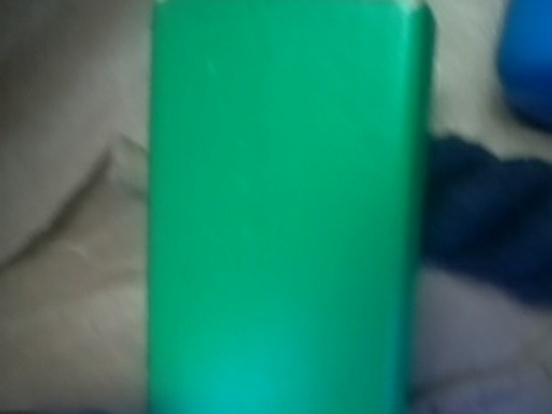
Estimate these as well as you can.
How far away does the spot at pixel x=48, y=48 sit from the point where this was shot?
about 9.4 cm
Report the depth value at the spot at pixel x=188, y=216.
about 7.3 cm
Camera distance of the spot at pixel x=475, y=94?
about 8.5 cm
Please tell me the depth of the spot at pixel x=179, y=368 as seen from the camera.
about 7.4 cm
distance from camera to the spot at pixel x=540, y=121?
about 8.2 cm
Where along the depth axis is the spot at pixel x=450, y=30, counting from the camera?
about 8.6 cm
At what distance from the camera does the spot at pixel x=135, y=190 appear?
about 9.0 cm
